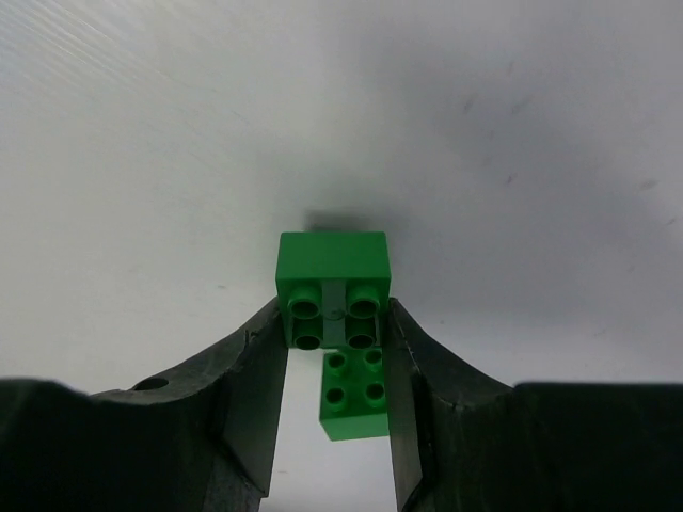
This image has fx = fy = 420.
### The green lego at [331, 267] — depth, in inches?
4.6in

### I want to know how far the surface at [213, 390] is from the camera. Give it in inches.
2.8in

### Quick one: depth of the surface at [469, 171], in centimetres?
12.5cm

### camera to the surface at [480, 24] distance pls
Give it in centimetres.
9.9cm

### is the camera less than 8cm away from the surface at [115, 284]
no

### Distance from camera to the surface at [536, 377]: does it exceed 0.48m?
no

